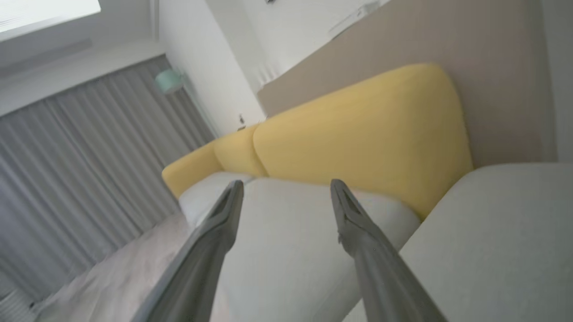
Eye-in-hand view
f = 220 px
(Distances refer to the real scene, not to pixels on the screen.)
Compute the norm of the vector from point <311, 198> to point <111, 284>. Use a full sentence.
From point <311, 198> to point <111, 284> it is 7.3 ft.
How do point <55, 288> and point <111, 284> compare, which is closer to the camera? Use a full sentence.
In the depth comparison of point <55, 288> and point <111, 284>, the closer one is point <111, 284>.
Compute the norm of the vector from point <55, 288> to point <62, 188>. Use a full sentence.
A string stretched from point <55, 288> to point <62, 188> would measure 4.1 ft.
How far into the scene is point <394, 16>, counting from the camera? Use a full sentence.
Point <394, 16> is at a depth of 2.5 ft.
Point <229, 116> — depth? Use a full sentence.
The distance between the lens and point <229, 116> is 8.1 ft.
